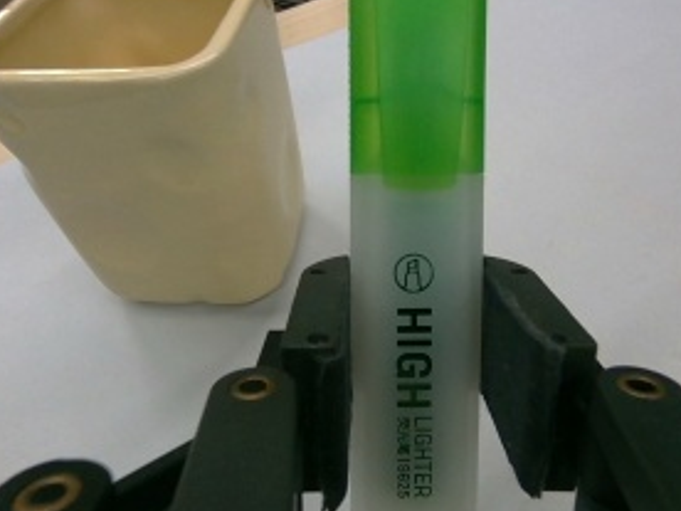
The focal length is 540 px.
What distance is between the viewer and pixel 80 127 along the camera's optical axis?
0.524 feet

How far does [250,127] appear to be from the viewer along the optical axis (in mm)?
172

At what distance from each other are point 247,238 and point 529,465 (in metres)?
0.142

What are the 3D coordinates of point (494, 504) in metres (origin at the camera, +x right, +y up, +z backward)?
(0.053, -0.085, -0.179)

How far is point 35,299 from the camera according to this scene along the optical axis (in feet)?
0.821

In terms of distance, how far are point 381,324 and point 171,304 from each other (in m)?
0.173

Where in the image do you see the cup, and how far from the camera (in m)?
[151, 141], 0.162 m

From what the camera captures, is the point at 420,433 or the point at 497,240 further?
the point at 497,240

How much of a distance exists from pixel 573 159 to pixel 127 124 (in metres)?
0.233

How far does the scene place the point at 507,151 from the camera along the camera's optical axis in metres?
0.300

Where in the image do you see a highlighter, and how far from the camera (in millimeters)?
(415, 275), 87 millimeters

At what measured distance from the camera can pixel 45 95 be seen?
0.152 meters

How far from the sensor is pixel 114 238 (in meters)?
0.197

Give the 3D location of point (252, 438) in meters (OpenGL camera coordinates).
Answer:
(-0.010, -0.021, -0.061)

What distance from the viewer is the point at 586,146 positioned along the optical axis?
29.6 cm

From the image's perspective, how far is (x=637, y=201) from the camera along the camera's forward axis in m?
0.265

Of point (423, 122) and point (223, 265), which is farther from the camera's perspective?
point (223, 265)

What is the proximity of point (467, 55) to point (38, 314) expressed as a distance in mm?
230

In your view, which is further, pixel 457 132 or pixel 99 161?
pixel 99 161
